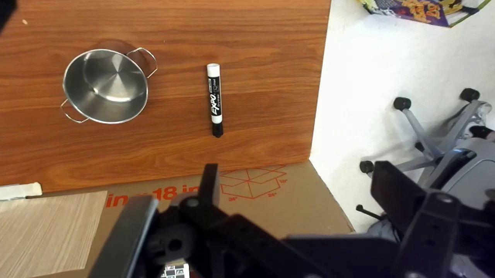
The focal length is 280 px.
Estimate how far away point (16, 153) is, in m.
0.43
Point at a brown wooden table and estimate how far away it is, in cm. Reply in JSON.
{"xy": [267, 127], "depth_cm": 49.0}
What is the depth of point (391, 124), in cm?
129.4
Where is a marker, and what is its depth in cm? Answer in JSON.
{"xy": [215, 96], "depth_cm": 42.6}
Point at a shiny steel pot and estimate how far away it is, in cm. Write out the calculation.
Position in the image: (75, 83)
Edges: (97, 122), (114, 51)
Apparent span = sqrt((114 - 97)**2 + (122 - 51)**2) = 73 px
Physical span ~ 10.1 cm
Depth = focal length * physical span / apparent span = 280 * 10.1 / 73 = 38.7 cm
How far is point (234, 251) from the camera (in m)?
0.09
